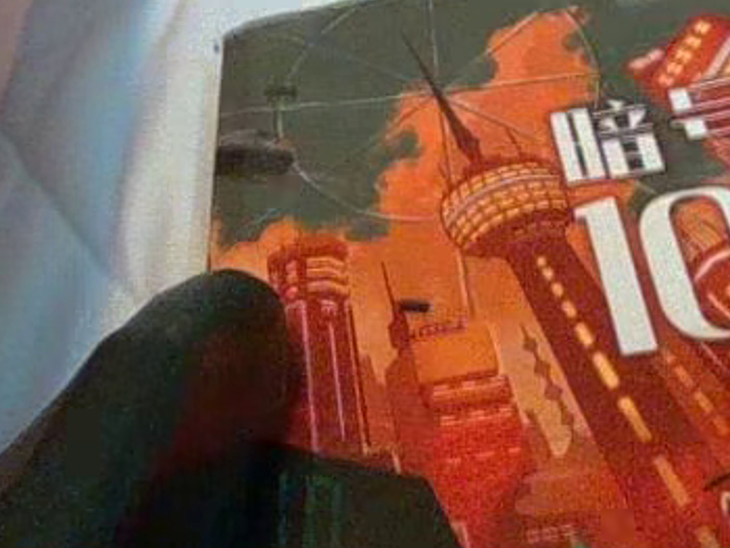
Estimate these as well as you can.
(1) How much is the distance from the spot at (x=708, y=513) to the spot at (x=560, y=46)?
a) 7.4 centimetres
b) 3.5 centimetres
Solution: a
(2) Please compare the spot at (x=595, y=153) and the spot at (x=455, y=519) and say which is nearer to the camera.
a) the spot at (x=595, y=153)
b) the spot at (x=455, y=519)
Solution: b
(3) how far away is the spot at (x=117, y=294) from the camera in this shot
a) 29.6 centimetres
b) 2.9 centimetres
c) 6.3 centimetres
d) 13.6 centimetres
Solution: d
(4) in the picture how much farther away the spot at (x=307, y=536) is than the spot at (x=113, y=517)
a) 6.0 centimetres
b) 3.4 centimetres
c) 10.7 centimetres
d) 1.9 centimetres
Solution: b
(5) What's the distance to the spot at (x=560, y=46) from the camera position?
a) 18.4 centimetres
b) 9.0 centimetres
c) 12.9 centimetres
d) 6.3 centimetres
Solution: c
(6) How far is the spot at (x=708, y=513) from me, looking through this camera?
a) 12.4 centimetres
b) 6.2 centimetres
c) 4.3 centimetres
d) 8.7 centimetres
Solution: d
